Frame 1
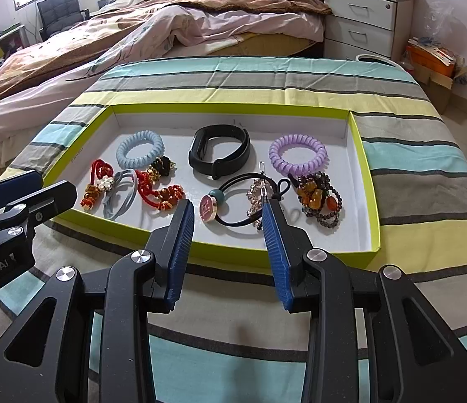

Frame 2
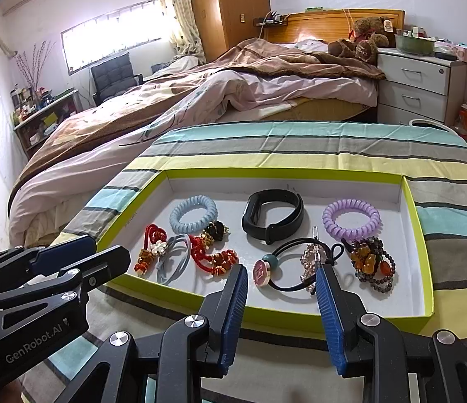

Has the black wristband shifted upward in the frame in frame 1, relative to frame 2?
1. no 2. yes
2
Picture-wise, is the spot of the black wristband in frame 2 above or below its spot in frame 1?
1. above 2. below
2
